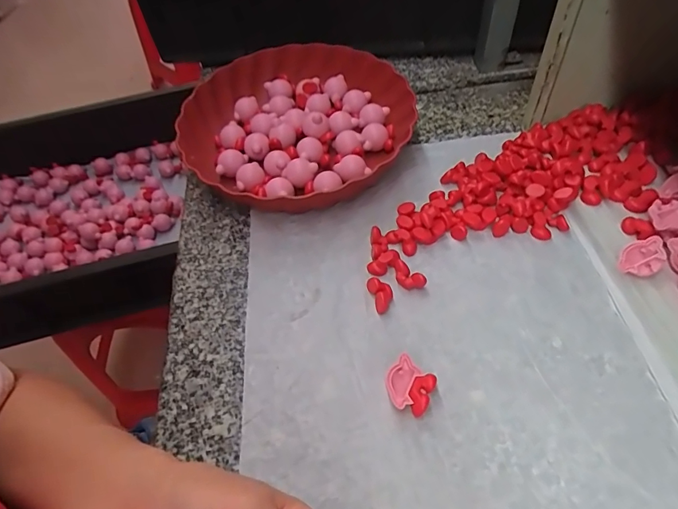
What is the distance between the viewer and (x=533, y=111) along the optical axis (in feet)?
1.45

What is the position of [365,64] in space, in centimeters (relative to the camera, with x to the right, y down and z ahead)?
(3.0, -21.7, 49.4)

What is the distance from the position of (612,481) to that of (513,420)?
66mm

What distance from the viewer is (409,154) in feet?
1.55

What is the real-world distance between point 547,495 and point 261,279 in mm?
263

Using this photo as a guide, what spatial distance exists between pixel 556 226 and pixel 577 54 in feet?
0.53

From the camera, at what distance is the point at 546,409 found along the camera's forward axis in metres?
0.30

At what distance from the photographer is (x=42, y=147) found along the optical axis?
855 mm

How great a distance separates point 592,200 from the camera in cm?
39.3

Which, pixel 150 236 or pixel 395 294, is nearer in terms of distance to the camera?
pixel 395 294

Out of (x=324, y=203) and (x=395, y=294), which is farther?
(x=324, y=203)

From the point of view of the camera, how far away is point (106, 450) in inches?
9.43

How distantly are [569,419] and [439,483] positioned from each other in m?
0.10

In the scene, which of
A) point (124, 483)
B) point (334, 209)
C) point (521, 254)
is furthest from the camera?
point (334, 209)

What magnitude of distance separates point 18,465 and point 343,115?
404mm

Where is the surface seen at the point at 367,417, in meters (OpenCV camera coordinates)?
(0.020, 0.115, 0.305)

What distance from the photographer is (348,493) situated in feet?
0.92

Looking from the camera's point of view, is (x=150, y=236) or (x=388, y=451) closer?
(x=388, y=451)

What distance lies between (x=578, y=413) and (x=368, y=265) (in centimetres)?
19.1

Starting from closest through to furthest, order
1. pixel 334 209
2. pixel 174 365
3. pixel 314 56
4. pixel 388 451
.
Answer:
pixel 388 451 < pixel 174 365 < pixel 334 209 < pixel 314 56

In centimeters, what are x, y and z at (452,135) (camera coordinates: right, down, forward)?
(12.8, -13.3, 48.7)

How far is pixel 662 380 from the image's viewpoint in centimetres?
30.5

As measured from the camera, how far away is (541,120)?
0.45m
